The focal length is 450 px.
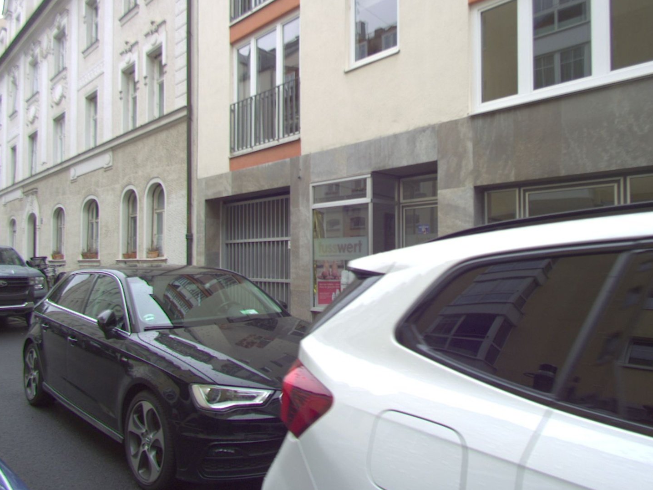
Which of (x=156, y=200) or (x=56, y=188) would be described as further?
(x=56, y=188)

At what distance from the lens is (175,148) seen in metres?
11.4

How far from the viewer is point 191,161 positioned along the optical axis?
1081 cm

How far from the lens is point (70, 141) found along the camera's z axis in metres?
17.0

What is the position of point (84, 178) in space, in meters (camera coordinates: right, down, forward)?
(-8.10, -2.18, 15.97)

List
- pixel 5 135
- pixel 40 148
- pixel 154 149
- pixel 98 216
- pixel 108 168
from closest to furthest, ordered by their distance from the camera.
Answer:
pixel 154 149, pixel 108 168, pixel 98 216, pixel 40 148, pixel 5 135

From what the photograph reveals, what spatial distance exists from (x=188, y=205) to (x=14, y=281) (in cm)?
372

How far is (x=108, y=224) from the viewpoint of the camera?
14.4 meters

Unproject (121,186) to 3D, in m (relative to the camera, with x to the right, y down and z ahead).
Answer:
(-5.93, -1.64, 13.73)

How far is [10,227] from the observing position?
23.6 metres

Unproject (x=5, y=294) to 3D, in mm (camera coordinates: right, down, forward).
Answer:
(-6472, 983, 9716)

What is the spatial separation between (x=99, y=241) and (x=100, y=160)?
2.48m

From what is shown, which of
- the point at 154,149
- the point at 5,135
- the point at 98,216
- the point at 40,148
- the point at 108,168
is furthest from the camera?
the point at 5,135

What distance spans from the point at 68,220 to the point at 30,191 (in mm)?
4698

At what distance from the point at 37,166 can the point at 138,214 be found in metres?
11.5

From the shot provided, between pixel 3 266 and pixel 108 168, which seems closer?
pixel 3 266

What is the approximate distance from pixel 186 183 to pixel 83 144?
728 cm

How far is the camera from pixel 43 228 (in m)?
19.3

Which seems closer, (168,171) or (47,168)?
(168,171)

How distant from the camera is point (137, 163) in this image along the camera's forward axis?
12.9m

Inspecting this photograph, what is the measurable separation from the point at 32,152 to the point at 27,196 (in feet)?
6.52

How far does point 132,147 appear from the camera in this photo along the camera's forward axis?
1326 cm

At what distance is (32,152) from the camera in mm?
21334
